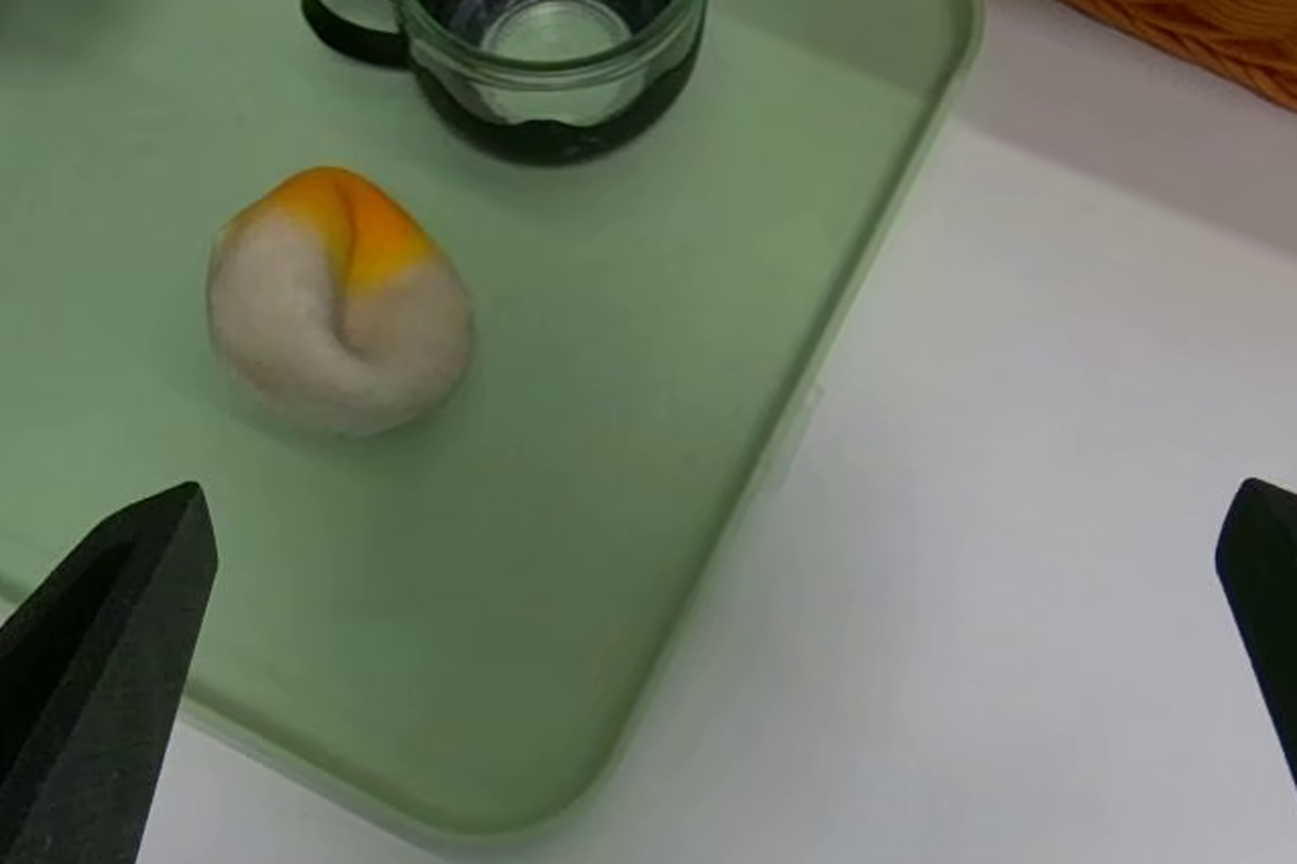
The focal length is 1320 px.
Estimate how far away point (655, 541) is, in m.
0.319
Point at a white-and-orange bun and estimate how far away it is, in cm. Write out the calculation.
Location: (338, 301)
Edge pixels: (256, 201), (412, 420)
Apparent size = √((412 - 256)² + (420 - 201)²) = 269 px
Actual size ≈ 5.9 cm
Depth = focal length · actual size / apparent size = 1320 · 5.9 / 269 = 29.0 cm
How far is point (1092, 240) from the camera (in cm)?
33.7
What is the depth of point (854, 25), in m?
0.352
